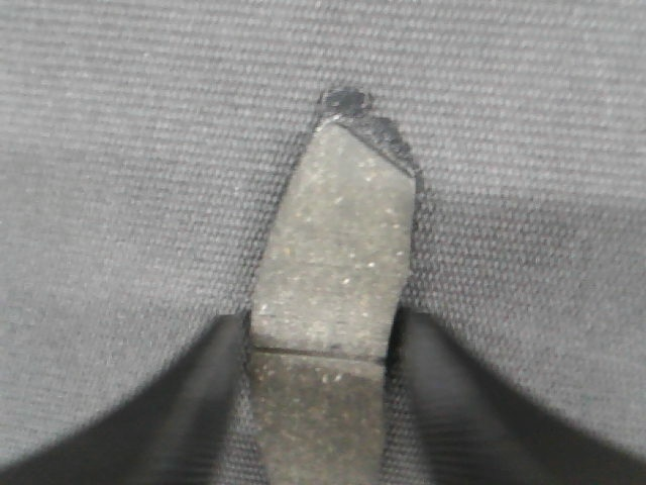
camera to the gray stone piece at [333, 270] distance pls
0.114 m

